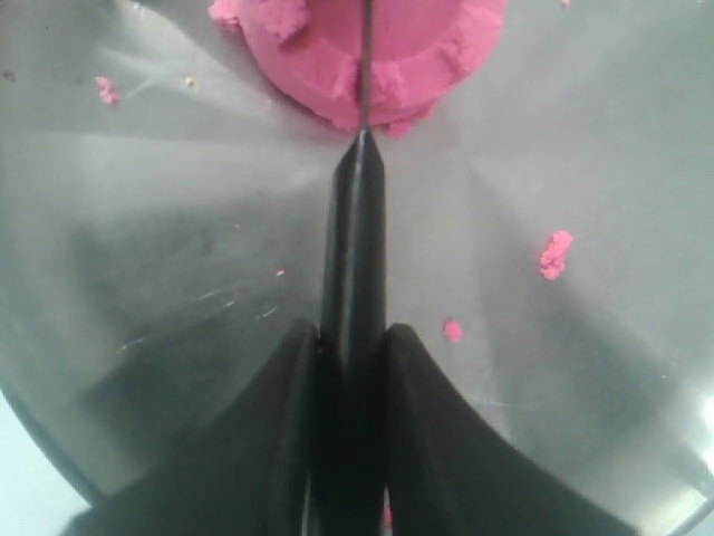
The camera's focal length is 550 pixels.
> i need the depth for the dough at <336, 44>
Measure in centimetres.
12.9 centimetres.
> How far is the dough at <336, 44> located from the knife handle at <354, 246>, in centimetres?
4.9 centimetres.
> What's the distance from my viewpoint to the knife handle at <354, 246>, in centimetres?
11.4 centimetres.
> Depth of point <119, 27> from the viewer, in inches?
5.8 inches.
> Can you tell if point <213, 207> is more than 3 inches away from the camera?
Yes.
